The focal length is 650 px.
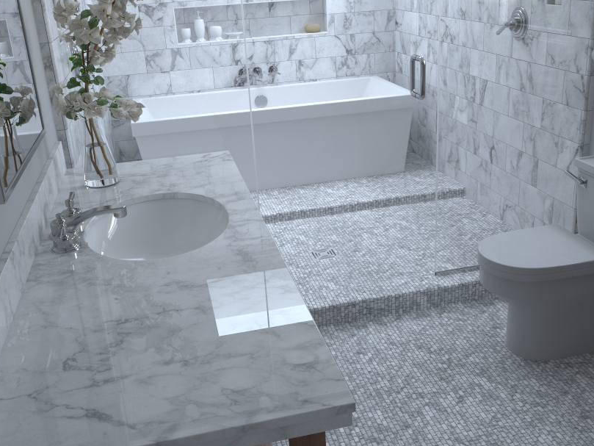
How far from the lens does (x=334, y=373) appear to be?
1.17 meters

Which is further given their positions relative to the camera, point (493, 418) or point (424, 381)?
point (424, 381)

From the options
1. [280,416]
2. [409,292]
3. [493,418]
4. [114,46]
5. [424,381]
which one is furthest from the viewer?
[409,292]

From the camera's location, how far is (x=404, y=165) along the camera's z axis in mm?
6157

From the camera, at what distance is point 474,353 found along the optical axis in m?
2.71

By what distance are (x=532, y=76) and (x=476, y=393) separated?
373cm

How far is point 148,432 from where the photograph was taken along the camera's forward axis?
105 centimetres

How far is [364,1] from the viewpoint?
6.60 meters

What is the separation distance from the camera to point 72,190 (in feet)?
7.31

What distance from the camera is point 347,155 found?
5.80 metres

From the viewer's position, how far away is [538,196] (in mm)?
5488

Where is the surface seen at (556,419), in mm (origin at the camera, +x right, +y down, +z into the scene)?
(917, 696, 2309)

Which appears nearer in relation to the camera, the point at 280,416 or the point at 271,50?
the point at 280,416

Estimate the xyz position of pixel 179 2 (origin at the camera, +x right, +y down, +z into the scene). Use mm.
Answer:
(-1167, -2189, 6433)

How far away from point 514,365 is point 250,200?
134 cm

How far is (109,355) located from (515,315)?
6.08ft

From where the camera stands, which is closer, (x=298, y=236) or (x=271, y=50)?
(x=298, y=236)

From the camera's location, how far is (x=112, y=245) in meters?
2.03

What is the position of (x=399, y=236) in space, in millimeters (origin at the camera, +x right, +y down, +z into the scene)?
(820, 111, 5180)

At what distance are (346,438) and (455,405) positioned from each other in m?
0.44

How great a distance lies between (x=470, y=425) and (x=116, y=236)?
1.38 m

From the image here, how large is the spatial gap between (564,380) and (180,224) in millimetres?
1583

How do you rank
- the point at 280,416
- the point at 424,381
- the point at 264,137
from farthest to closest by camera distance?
1. the point at 264,137
2. the point at 424,381
3. the point at 280,416
